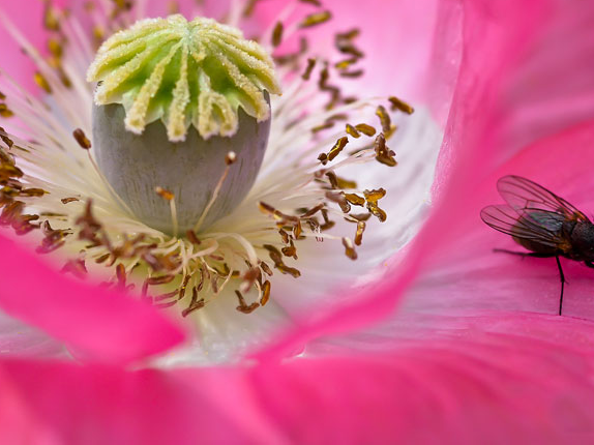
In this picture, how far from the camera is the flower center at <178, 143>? Looks like 0.086m.
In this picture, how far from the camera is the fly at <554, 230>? Looks like 0.082m.
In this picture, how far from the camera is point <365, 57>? Looks like 0.102m.
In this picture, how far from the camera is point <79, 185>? Looks like 0.093m.
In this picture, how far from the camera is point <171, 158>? Looks like 0.086m.
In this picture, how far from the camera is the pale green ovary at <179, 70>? Looks like 0.088m.
